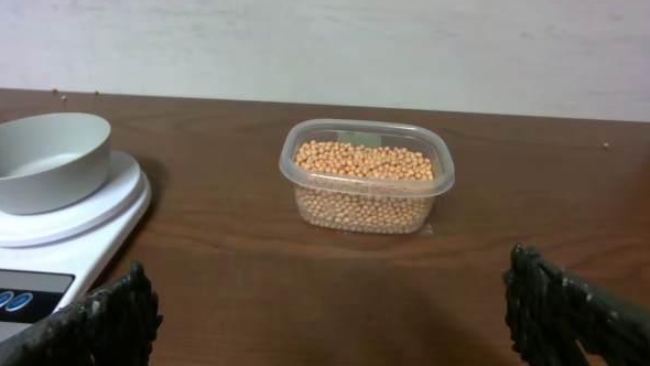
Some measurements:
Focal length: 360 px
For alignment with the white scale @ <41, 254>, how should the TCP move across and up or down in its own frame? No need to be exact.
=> left: 224 mm, down: 110 mm
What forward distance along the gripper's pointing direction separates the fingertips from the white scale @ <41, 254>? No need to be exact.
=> roughly 154 mm
